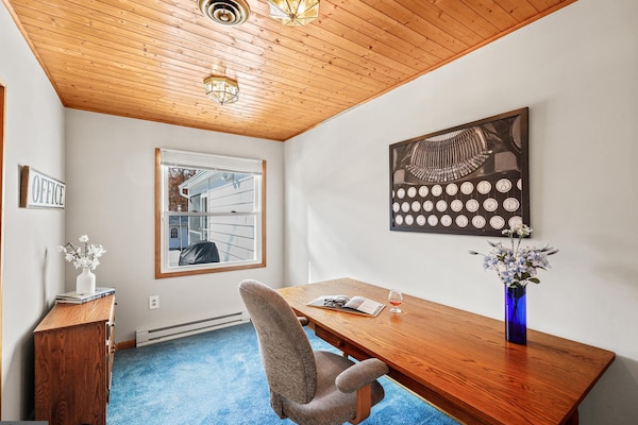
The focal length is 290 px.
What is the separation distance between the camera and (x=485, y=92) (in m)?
1.83

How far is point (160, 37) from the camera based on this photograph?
1.71 m

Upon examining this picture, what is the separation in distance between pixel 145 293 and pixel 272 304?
2.57m

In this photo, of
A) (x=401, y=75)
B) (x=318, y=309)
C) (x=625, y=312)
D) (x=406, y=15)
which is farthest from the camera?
(x=401, y=75)

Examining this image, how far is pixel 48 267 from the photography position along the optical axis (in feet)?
6.99

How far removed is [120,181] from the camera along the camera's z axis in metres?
2.95

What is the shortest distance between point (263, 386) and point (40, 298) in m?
1.69

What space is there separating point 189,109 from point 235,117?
45cm

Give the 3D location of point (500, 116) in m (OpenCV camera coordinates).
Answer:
(1.06, -0.56, 1.72)

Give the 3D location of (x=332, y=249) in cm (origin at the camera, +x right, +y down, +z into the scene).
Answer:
(14, 40, 310)

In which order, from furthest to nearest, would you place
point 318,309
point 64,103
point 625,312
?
point 64,103 → point 318,309 → point 625,312

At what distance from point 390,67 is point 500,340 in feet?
6.05

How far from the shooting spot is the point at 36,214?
6.21 ft

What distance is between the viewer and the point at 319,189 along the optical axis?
331 centimetres

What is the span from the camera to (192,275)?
3.33 m

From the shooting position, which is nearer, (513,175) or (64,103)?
(513,175)

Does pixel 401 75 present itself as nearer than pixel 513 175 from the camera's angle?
No

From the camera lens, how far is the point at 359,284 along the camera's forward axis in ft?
8.42

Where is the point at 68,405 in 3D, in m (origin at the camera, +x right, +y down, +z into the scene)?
(-1.51, 1.17, 1.70)

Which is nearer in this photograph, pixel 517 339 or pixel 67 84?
pixel 517 339

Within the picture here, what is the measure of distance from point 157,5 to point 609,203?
2.37 m

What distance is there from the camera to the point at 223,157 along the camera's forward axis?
352cm

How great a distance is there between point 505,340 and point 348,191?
1.82 m
